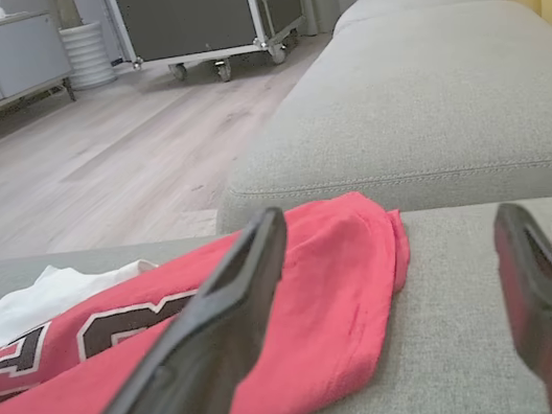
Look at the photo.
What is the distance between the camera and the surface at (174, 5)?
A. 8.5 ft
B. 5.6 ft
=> A
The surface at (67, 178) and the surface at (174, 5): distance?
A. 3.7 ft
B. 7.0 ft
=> A
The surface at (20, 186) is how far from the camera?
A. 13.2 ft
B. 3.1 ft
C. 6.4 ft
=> C
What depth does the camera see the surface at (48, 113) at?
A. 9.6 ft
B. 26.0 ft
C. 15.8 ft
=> A
